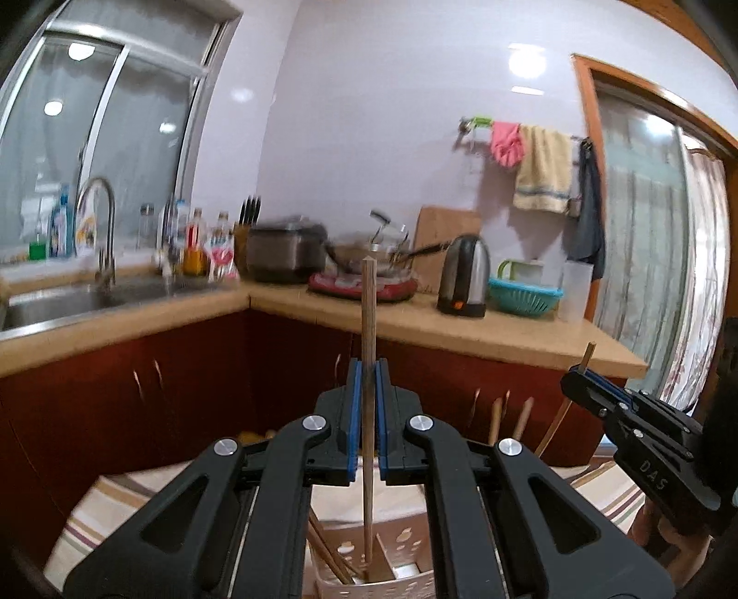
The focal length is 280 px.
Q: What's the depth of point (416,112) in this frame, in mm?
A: It's roughly 1081 mm from the lens.
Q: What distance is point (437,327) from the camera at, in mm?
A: Maybe 646 mm.
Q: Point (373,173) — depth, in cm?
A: Somewhere near 120.0 cm.
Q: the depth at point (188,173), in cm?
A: Depth: 106.1 cm.
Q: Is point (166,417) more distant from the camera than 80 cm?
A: no
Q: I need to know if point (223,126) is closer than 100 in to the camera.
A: yes
